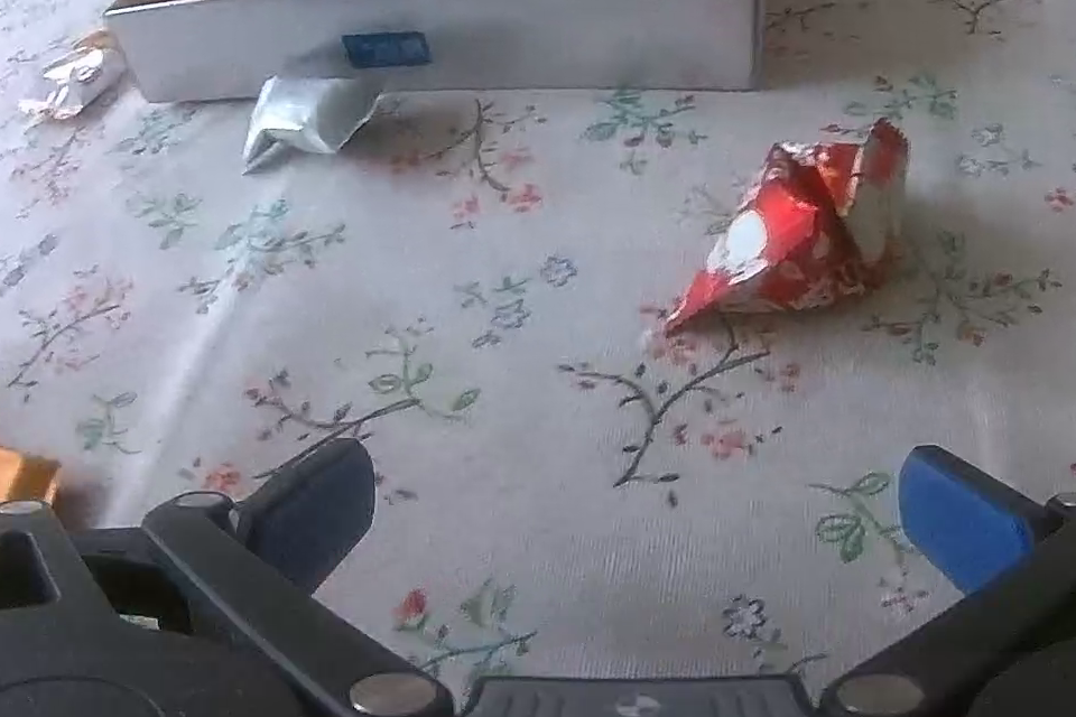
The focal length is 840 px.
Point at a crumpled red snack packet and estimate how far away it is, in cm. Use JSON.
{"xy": [797, 232], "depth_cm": 18.1}
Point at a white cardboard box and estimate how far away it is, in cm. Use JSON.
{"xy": [527, 31], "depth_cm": 26.0}
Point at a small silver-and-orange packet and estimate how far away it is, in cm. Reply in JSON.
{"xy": [75, 77], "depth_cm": 31.4}
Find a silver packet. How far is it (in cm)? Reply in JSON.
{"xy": [308, 122], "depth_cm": 24.7}
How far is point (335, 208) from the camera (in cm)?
24.2
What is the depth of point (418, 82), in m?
0.279
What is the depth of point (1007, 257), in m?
0.213
